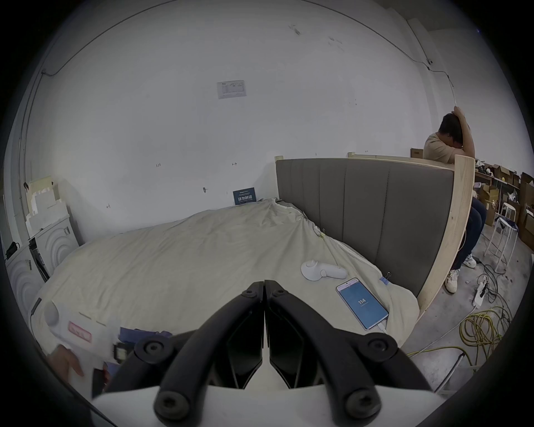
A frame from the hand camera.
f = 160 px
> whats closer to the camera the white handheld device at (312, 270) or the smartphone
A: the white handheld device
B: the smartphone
B
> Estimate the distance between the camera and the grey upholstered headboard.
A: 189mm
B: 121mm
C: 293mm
C
